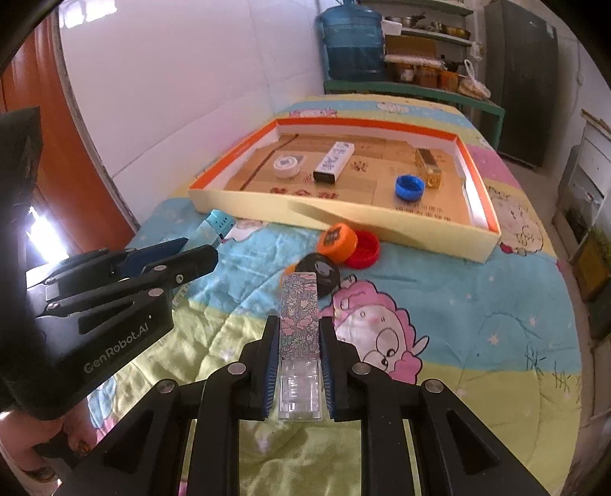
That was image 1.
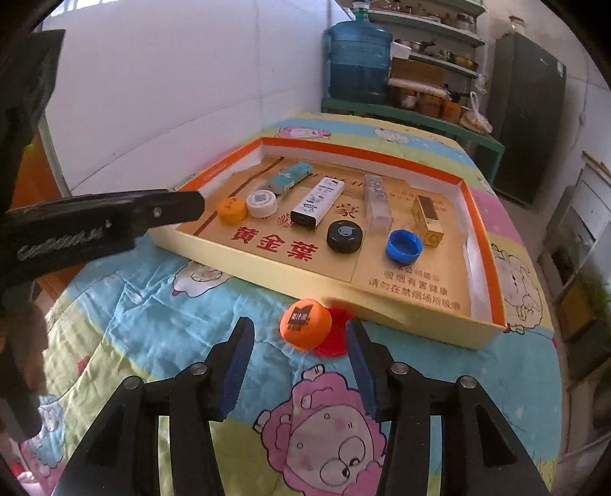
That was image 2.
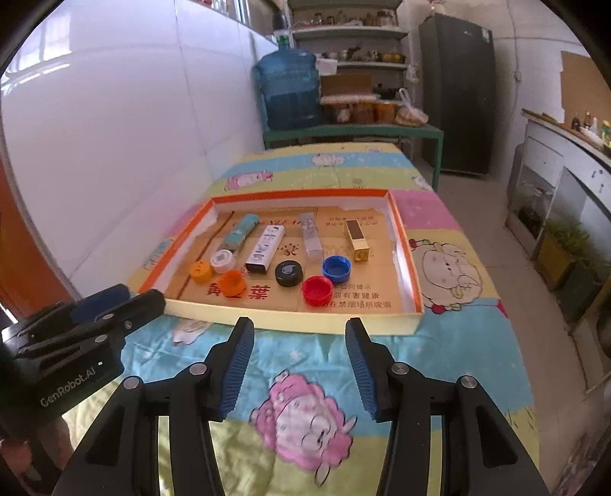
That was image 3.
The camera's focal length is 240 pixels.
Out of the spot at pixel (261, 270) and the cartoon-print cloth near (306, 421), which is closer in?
Looks like the cartoon-print cloth near (306, 421).
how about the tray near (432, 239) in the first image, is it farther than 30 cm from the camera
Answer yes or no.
no
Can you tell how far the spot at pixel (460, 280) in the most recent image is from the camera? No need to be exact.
It's about 23 cm away.
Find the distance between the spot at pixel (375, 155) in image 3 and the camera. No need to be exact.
Approximately 58 cm.
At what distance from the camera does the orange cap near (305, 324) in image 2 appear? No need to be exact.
About 13 cm.
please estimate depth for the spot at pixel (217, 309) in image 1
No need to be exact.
16 cm from the camera.
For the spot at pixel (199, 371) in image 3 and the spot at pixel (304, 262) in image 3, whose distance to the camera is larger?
It would be the spot at pixel (304, 262) in image 3.
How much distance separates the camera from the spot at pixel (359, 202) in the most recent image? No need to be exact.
36 cm from the camera.
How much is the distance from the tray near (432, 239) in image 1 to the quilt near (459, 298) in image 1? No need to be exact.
Just about 5 cm.
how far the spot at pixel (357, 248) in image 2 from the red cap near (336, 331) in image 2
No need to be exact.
I'd say 8 cm.
